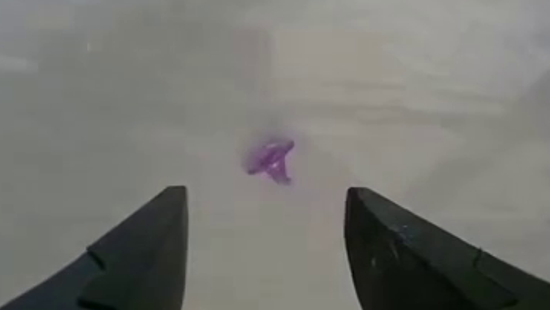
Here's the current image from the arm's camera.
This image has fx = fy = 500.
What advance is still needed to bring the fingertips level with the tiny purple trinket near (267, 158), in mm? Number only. 108
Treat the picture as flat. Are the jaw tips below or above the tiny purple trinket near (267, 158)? below
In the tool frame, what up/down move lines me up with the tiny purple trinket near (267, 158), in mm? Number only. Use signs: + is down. 34
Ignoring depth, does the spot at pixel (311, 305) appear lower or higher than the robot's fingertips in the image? lower
